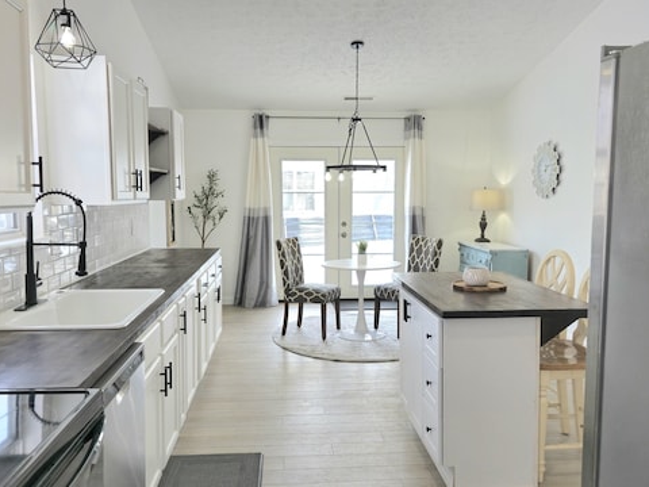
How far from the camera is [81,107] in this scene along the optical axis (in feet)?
9.06

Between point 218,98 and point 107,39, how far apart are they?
2.65 m

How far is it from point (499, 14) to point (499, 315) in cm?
315

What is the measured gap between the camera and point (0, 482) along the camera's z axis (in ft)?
2.98

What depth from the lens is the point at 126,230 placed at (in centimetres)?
423

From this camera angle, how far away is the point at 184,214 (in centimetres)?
678

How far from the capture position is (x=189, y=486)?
2687 mm

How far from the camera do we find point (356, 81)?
5894 mm

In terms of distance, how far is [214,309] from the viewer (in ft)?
14.7

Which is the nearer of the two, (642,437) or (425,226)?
(642,437)

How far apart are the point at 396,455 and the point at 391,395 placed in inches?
35.0

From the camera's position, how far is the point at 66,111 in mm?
2737

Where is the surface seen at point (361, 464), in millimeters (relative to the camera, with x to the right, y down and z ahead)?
(197, 1172, 2903)

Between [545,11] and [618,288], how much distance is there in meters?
3.97

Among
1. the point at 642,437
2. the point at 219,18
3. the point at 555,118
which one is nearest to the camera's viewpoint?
the point at 642,437

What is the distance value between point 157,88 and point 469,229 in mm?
4151

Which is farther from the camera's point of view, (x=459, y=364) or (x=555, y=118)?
(x=555, y=118)

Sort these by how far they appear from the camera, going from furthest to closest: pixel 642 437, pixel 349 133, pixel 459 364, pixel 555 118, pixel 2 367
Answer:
pixel 349 133
pixel 555 118
pixel 459 364
pixel 2 367
pixel 642 437

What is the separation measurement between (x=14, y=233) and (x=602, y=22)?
4.60 meters

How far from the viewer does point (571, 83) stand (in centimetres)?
505

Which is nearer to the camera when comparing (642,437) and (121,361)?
(642,437)

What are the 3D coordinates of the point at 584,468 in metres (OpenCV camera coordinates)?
(0.74, 0.64, 1.57)

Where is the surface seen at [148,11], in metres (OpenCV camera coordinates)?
(-1.45, -1.90, 4.47)
